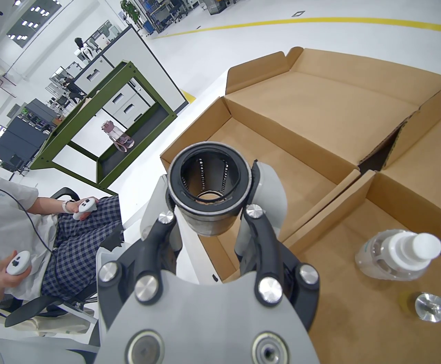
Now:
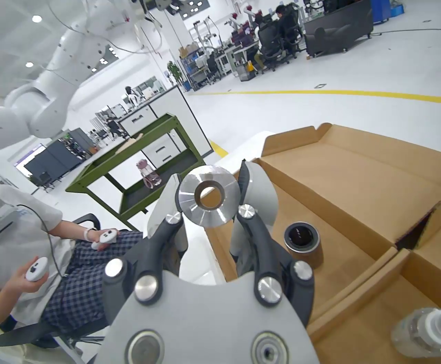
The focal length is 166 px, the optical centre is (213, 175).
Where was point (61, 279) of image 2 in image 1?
[51, 253]
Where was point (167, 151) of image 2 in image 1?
[136, 109]
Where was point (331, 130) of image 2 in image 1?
[302, 56]
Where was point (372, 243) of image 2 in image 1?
[336, 169]
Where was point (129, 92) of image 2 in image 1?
[80, 45]
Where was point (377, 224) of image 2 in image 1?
[340, 148]
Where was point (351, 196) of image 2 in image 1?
[317, 123]
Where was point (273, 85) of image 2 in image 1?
[248, 16]
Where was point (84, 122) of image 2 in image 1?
[40, 91]
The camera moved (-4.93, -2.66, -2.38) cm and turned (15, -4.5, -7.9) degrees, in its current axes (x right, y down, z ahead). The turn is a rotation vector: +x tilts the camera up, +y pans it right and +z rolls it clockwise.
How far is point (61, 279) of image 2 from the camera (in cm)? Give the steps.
Same point in image 1: (51, 253)
Lens distortion: too large to triangulate
Depth ≈ 57.4 cm
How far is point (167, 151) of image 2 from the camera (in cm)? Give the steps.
Same point in image 1: (136, 109)
Lens distortion: small
Without the rotation = (136, 109) rotated by (-15, 4.5, 7.9) degrees = (162, 149)
Shift in x = 162 - 167 = -5 px, too small to triangulate
Depth ≈ 203.9 cm
